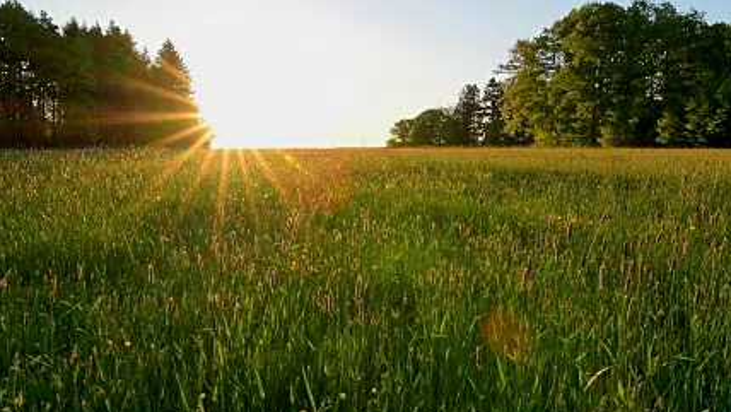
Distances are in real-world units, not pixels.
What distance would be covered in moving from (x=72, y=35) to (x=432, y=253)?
2456 inches

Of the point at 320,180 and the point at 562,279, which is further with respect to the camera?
the point at 320,180

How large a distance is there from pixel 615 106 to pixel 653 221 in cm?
5671

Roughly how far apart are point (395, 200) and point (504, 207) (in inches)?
53.8

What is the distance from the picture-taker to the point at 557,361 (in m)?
1.93

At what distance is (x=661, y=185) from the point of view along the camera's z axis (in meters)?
8.45

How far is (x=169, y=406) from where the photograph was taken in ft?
5.54

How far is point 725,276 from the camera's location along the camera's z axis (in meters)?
2.84

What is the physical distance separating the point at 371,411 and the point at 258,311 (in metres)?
1.00

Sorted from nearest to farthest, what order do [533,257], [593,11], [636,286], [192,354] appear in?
[192,354], [636,286], [533,257], [593,11]

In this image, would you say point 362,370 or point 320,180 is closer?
point 362,370

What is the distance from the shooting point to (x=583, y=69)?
57.3 meters

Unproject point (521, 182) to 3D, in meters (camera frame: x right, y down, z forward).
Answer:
(2.65, -0.42, 8.76)

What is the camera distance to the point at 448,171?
1140 cm

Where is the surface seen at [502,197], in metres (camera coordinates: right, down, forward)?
(1.89, -0.12, 7.08)

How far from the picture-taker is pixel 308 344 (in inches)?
83.5

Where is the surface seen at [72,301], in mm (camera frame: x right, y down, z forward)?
(-1655, 539, 2677)

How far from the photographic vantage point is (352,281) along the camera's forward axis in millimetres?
3083

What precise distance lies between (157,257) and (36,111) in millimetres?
51180

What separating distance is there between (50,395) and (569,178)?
31.0 feet

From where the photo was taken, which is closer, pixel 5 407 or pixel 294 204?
pixel 5 407

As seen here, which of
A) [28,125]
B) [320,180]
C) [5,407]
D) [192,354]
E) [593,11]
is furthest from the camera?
[593,11]

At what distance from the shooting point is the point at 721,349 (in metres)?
2.17
